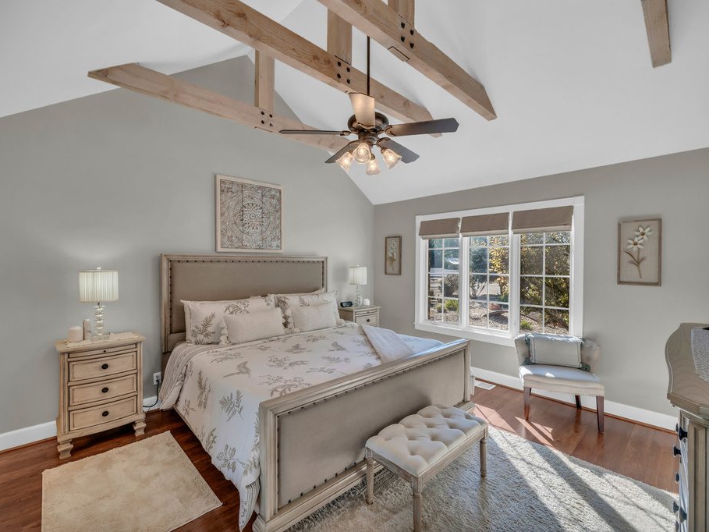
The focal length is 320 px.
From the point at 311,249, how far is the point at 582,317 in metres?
3.24

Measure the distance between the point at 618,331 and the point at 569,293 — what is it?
20.5 inches

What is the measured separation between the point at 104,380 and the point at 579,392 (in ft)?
12.7

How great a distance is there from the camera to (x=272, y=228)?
13.0 ft

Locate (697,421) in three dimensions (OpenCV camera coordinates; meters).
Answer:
(0.93, 0.42, 0.86)

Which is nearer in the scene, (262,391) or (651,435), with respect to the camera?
(262,391)

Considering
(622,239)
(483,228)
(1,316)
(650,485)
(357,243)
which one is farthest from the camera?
(357,243)

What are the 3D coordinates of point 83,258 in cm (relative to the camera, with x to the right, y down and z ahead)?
(-234, -6, 278)

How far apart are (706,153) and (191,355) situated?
454cm

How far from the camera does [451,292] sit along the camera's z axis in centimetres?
438

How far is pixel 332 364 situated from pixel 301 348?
0.53 metres

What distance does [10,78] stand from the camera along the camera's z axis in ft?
6.15

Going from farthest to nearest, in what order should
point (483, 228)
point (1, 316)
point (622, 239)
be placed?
point (483, 228), point (622, 239), point (1, 316)

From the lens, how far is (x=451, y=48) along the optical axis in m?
2.64

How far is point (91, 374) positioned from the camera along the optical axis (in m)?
2.44

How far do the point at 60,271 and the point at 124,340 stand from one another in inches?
32.6

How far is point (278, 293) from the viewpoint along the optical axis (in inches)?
157

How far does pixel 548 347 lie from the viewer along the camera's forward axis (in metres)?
3.10

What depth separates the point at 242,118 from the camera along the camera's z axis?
3010 mm

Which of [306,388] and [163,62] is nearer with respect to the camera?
[306,388]

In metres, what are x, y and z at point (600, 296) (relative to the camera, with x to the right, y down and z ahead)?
(2.42, 0.29, 3.12)

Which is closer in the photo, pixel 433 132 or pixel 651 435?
pixel 433 132

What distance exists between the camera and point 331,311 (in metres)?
3.69
